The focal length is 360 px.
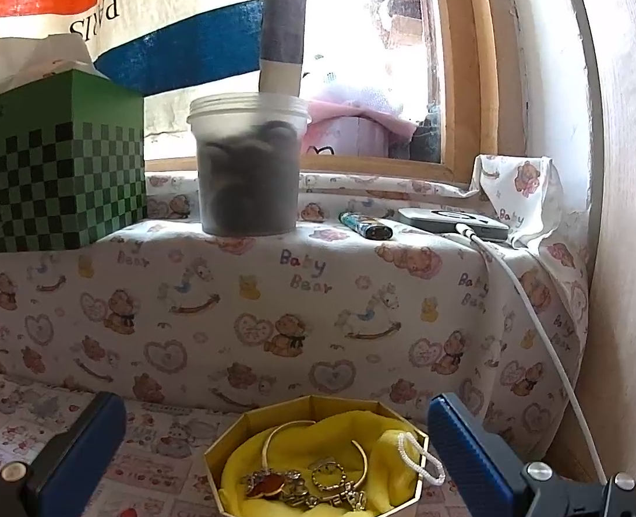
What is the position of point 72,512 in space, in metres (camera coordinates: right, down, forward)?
(-0.055, 0.057, 0.051)

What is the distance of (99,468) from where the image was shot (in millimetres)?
69

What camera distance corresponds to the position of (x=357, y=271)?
0.787 feet

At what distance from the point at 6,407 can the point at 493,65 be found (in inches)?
23.96

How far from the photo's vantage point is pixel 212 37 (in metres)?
0.245

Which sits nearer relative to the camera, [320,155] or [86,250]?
[86,250]

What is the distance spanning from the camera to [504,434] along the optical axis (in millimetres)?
290

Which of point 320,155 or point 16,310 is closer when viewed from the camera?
point 16,310

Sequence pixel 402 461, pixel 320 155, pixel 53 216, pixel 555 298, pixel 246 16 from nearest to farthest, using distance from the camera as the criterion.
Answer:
pixel 402 461 → pixel 53 216 → pixel 246 16 → pixel 555 298 → pixel 320 155

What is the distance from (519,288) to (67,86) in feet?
1.075

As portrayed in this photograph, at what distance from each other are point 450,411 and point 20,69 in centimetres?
40.7

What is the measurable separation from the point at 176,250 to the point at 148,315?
0.057 meters

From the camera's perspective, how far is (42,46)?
21.5 centimetres

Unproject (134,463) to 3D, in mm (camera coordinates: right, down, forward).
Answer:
(-124, 140, 192)

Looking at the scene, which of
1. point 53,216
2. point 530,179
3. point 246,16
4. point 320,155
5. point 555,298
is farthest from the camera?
point 320,155

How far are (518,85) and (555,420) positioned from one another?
1.148 ft

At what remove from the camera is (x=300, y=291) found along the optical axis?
0.242 meters

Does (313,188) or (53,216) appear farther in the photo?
(313,188)

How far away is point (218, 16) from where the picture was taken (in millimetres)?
232

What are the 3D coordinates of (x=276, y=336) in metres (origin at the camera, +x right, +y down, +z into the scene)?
(-0.030, 0.057, 0.257)

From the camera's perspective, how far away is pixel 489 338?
0.242 meters

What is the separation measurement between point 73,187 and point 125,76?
0.155 m

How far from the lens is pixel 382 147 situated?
452 millimetres
